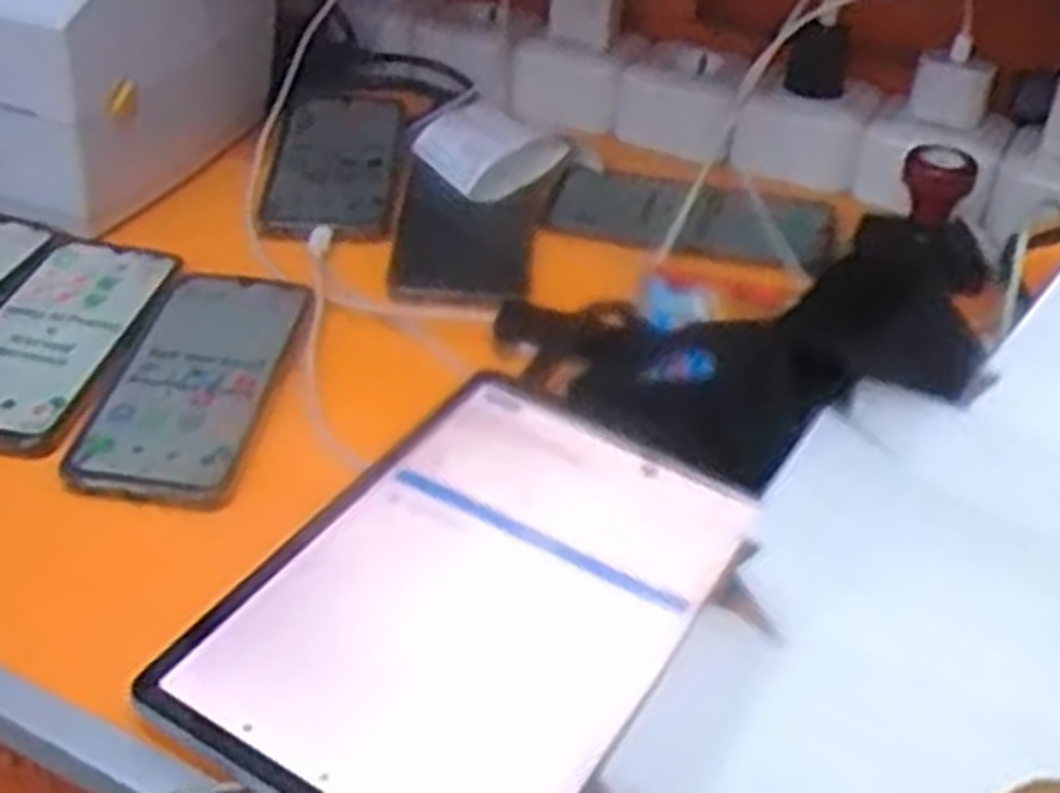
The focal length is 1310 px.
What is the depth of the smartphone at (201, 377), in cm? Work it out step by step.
Edges: (231, 276), (135, 499)
Real size across the view ≈ 12.2 cm
Apparent size = √((231 − 135)² + (499 − 276)²) = 243 px
Depth = focal length × real size / apparent size = 1310 × 12.2 / 243 = 65.8 cm
